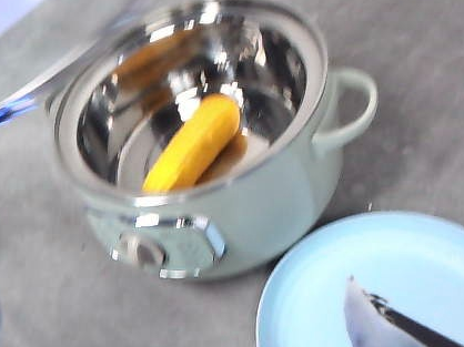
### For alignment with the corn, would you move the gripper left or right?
Right

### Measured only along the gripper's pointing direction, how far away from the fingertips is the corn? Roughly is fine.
0.32 m

